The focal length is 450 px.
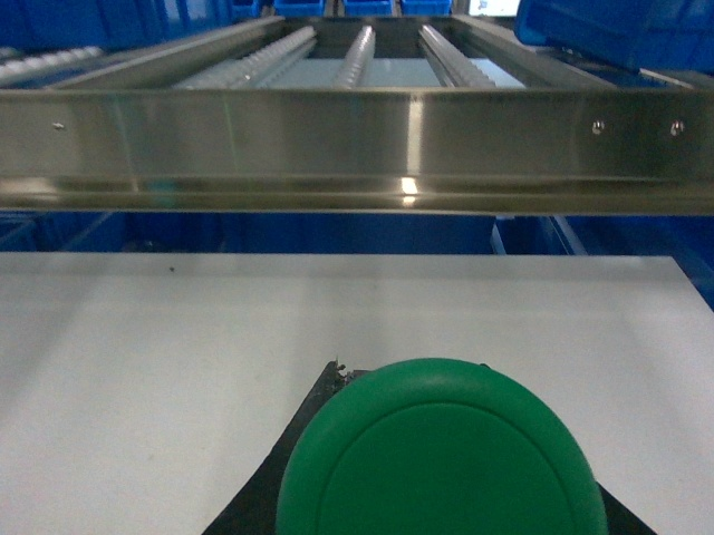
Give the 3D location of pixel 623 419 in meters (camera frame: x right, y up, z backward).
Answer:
(0.192, -0.107, -0.330)

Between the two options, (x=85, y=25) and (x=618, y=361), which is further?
(x=85, y=25)

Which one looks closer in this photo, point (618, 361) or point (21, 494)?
point (21, 494)

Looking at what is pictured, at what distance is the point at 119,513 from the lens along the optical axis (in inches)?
11.06

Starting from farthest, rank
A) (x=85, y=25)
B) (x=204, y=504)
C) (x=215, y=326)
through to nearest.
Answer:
(x=85, y=25) → (x=215, y=326) → (x=204, y=504)

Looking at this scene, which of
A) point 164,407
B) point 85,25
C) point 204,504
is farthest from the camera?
point 85,25

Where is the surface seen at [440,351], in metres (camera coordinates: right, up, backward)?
(0.063, -0.063, -0.374)

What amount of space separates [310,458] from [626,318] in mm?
420

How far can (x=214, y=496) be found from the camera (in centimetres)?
28.8

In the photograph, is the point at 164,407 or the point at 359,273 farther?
the point at 359,273

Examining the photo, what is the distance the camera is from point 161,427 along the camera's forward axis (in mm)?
324

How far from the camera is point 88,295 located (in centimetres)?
42.7

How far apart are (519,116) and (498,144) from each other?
0.024 meters

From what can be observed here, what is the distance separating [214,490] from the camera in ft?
0.951

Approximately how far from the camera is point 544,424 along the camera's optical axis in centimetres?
6.2

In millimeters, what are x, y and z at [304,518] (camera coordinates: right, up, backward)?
(-8, -34, -62)

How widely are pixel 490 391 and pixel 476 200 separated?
0.343 meters

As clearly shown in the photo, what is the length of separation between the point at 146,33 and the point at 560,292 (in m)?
0.802

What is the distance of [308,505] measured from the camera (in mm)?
62

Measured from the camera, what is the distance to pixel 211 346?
379 millimetres

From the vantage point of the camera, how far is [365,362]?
1.197 feet

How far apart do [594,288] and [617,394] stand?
121 mm

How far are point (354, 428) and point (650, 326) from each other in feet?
1.388
